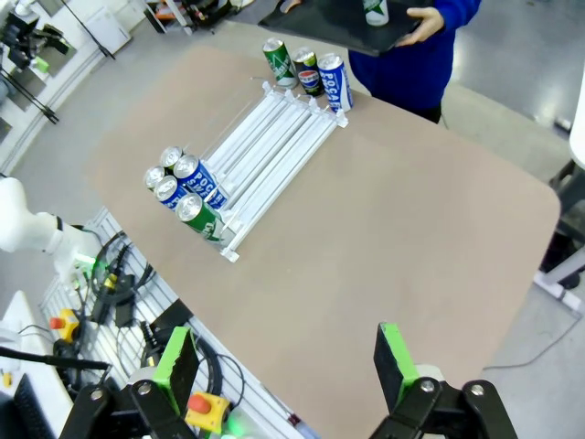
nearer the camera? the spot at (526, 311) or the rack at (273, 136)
The rack at (273, 136), it seems.
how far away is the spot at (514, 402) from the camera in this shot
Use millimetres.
The camera is 1034mm from the spot at (514, 402).
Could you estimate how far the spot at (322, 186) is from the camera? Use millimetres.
640mm or so.
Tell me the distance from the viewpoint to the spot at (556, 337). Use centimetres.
Around 107cm.
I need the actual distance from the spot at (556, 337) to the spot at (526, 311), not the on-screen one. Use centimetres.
Approximately 20cm.
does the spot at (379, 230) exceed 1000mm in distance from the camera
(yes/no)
No.
